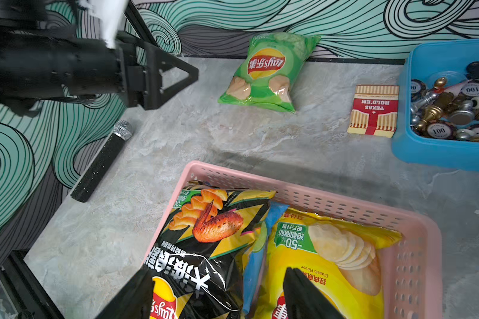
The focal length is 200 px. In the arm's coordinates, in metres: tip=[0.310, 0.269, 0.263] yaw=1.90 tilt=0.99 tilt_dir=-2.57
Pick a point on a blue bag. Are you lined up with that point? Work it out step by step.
Blue bag: pixel (252, 268)
Going straight down, the gripper lands at: (268, 281)
Gap right in the image ≈ -0.016 m
Gap up in the image ≈ 0.014 m
Image right, in the arm's axes = (cos(yaw), sin(yaw)) = (cos(1.90), sin(1.90)) = (-0.323, 0.946)
Image up, in the arm's axes = (-sin(yaw), cos(yaw)) = (-0.946, -0.323)
Move = gap right × image right + gap up × image up = -0.016 × (-0.323, 0.946) + 0.014 × (-0.946, -0.323) = (-0.008, -0.020) m
Target = tip + move = (0.310, 0.269) + (-0.008, -0.020) = (0.302, 0.249) m
Distance to move = √((-0.008)² + (-0.020)²) = 0.022 m
Lined up (within 0.02 m)? 0.022 ≥ 0.02, so no
